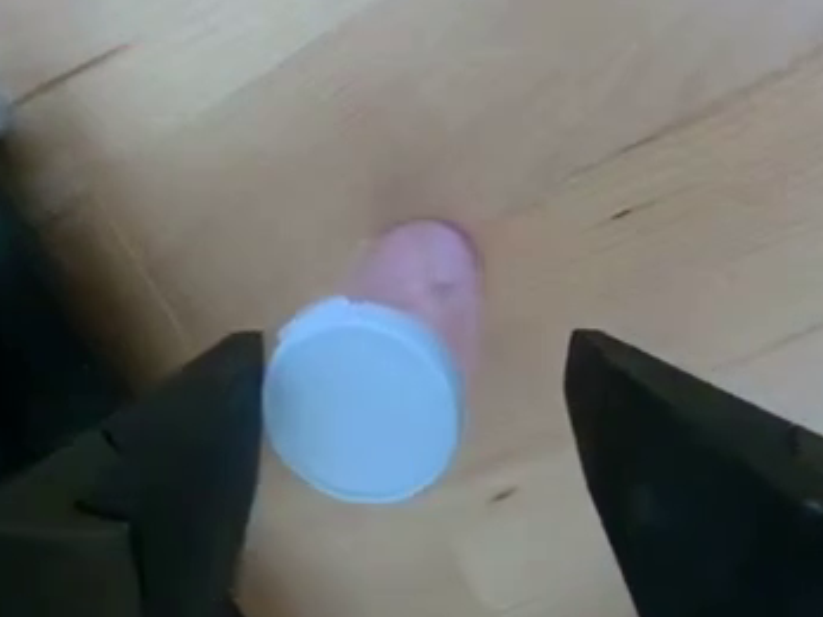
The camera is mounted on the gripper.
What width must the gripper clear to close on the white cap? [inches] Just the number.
1.0
